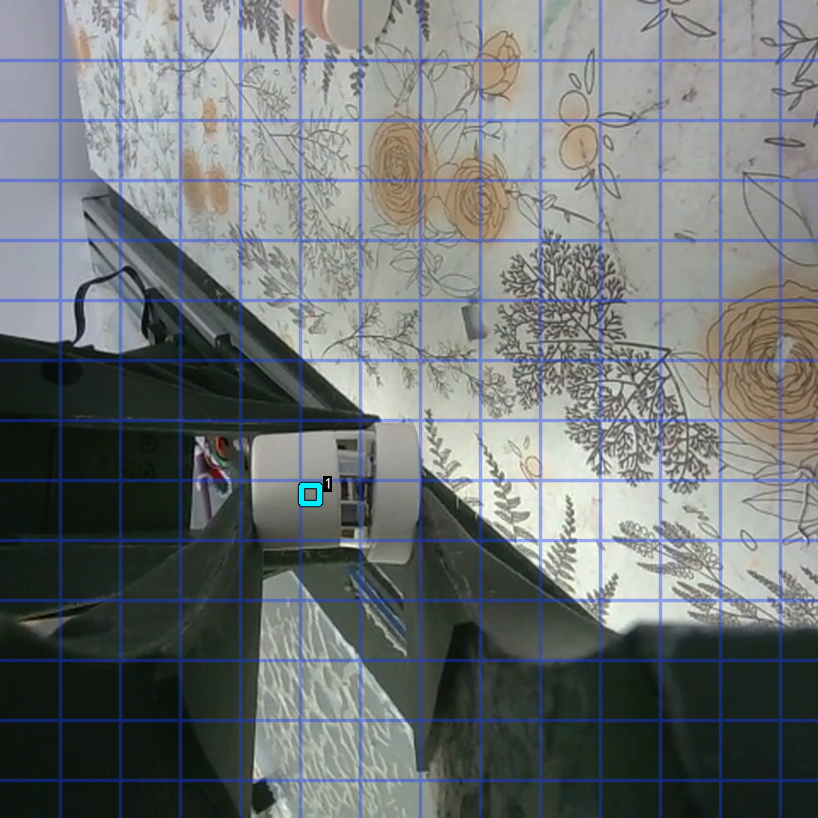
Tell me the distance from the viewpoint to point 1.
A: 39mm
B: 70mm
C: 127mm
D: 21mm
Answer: C
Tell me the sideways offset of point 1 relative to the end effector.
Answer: 5mm to the left
